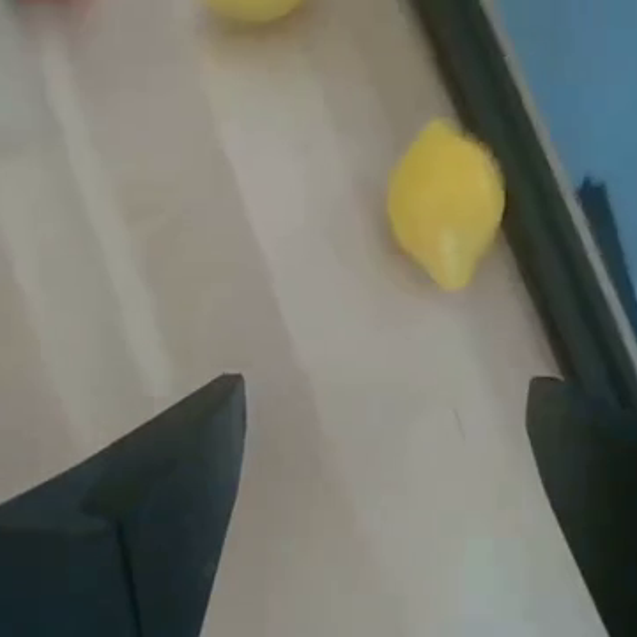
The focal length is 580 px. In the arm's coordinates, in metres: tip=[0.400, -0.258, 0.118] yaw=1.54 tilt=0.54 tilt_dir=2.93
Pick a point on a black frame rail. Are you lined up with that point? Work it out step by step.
Black frame rail: pixel (537, 230)
Going straight down, the gripper lands at: (319, 417)
Offset right in the image ≈ 0.088 m
Offset up in the image ≈ 0.075 m
Image right, in the arm's axes = (cos(yaw), sin(yaw)) = (cos(1.54), sin(1.54)) = (0.031, 1.000)
Image up, in the arm's axes = (-sin(yaw), cos(yaw)) = (-1.000, 0.031)
Move = offset right * image right + offset up * image up = 0.088 * (0.031, 1.000) + 0.075 * (-1.000, 0.031) = (-0.072, 0.090) m
Goal = tip + move = (0.400, -0.258) + (-0.072, 0.090) = (0.328, -0.168) m
Length of the move = sqrt((-0.072)^2 + 0.090^2) = 0.115 m
Lined up (within 0.02 m)? 0.115 >= 0.02, so no
